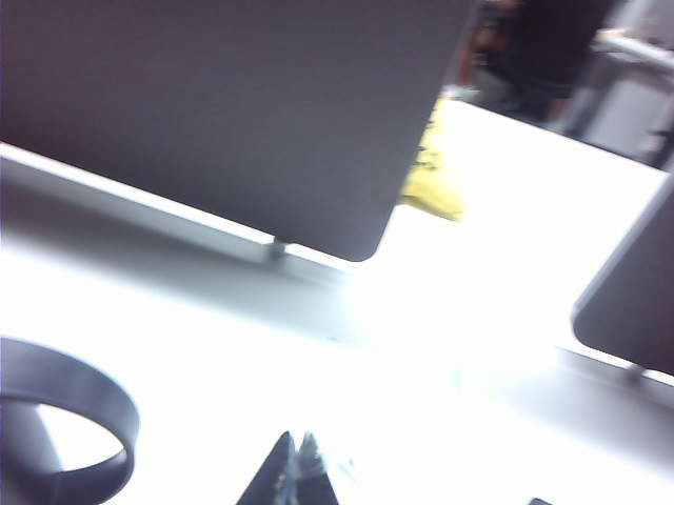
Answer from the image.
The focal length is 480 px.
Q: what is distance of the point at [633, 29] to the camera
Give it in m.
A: 2.821 meters.
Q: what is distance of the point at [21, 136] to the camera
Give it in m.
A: 0.483 meters.
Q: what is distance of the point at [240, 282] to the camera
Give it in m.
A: 0.470 meters.
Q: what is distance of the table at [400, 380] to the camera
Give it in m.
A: 0.427 meters.
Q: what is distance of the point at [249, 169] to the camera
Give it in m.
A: 0.444 meters.
